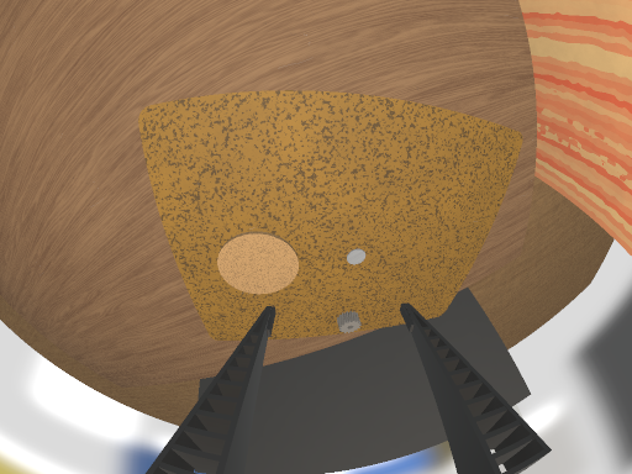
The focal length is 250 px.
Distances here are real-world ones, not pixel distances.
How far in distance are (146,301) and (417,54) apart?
403 mm

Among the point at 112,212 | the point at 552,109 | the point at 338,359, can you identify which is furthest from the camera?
the point at 338,359

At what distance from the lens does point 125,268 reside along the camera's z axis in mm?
231

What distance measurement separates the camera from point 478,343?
534mm

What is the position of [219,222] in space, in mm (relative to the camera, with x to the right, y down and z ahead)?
(-90, -13, 217)

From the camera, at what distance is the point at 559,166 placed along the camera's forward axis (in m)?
0.34

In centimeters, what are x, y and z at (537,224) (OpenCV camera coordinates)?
(159.3, -9.3, 127.5)

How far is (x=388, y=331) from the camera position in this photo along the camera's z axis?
0.69 m

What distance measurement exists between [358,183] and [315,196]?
0.04 m

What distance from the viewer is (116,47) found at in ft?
0.35

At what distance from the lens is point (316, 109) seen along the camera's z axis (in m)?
0.17

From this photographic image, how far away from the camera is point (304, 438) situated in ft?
1.75

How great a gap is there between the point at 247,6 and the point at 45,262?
1.336 feet

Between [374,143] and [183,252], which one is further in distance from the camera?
[183,252]

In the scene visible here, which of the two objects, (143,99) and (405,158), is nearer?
(143,99)

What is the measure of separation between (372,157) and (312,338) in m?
0.28

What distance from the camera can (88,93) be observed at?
11.9 centimetres

